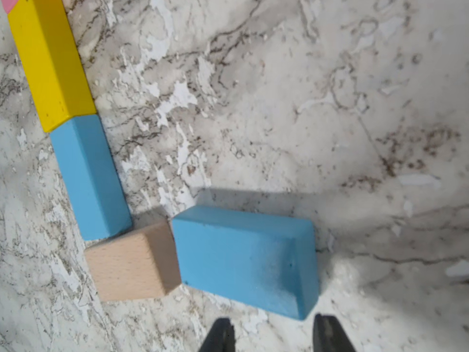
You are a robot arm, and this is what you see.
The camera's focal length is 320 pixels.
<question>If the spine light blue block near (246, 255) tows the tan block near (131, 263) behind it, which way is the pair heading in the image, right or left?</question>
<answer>right</answer>
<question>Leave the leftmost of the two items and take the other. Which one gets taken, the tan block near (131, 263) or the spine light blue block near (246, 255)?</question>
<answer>the spine light blue block</answer>
